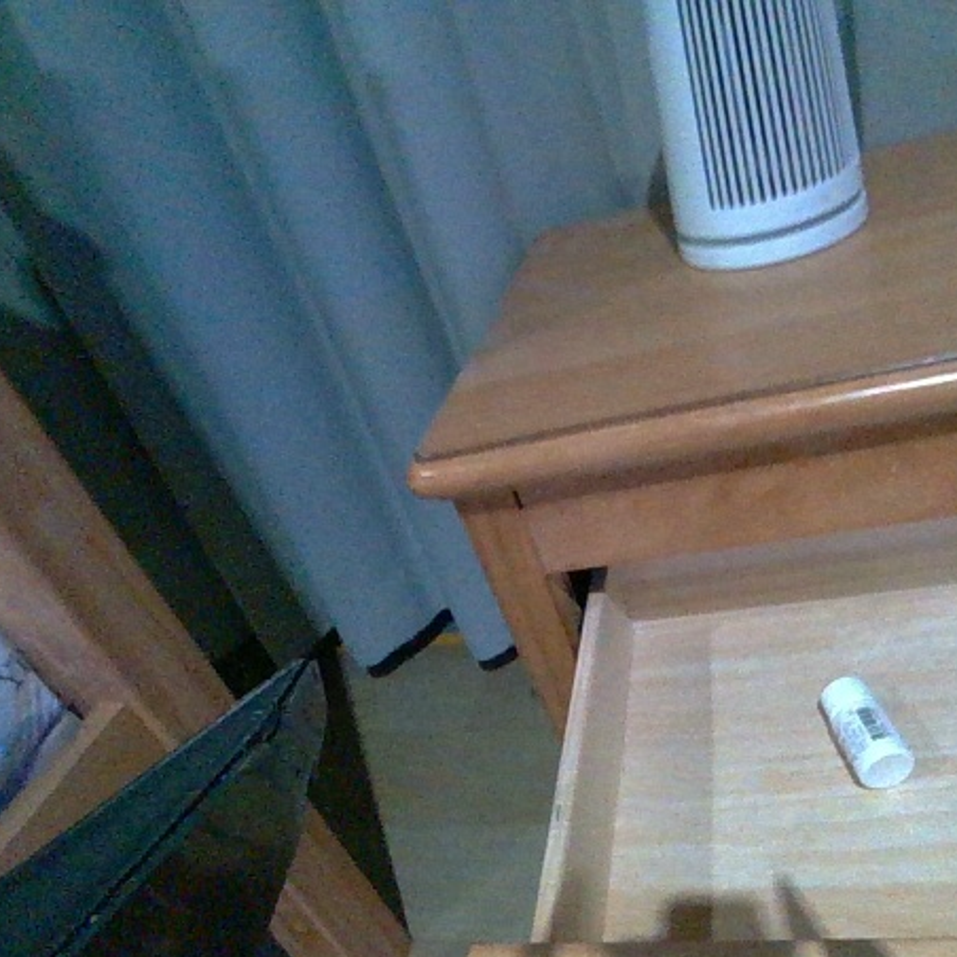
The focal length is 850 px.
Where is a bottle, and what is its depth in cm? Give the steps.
Pixel: (864, 735)
Endpoints: (832, 680), (896, 786)
Size in pixels = √((896 - 832)² + (786 - 680)²) = 124 px
Actual size ≈ 6.7 cm
Distance from the camera = focal length × actual size / size in pixels = 850 × 6.7 / 124 = 45.9 cm
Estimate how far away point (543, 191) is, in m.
0.730
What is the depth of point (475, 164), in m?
0.705
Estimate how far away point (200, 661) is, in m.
0.541
